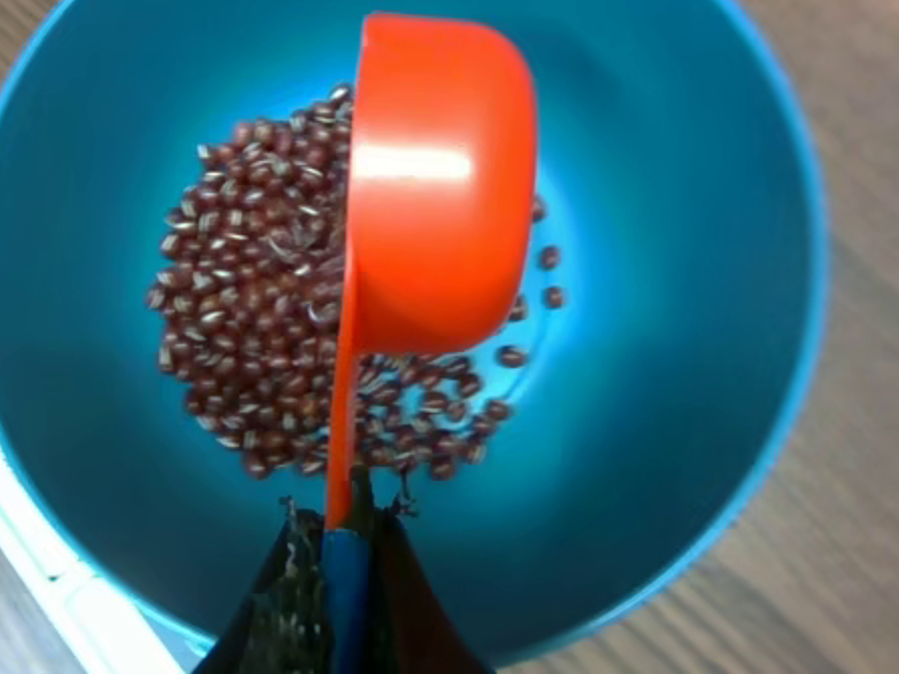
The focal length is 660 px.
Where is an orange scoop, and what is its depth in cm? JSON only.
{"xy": [445, 113], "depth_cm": 9.8}
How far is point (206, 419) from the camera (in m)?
0.17
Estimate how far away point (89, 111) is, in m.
0.15
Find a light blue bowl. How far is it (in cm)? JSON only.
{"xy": [196, 41], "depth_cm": 16.9}
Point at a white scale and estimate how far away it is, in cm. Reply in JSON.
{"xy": [119, 644], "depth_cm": 19.6}
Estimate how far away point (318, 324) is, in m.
0.18
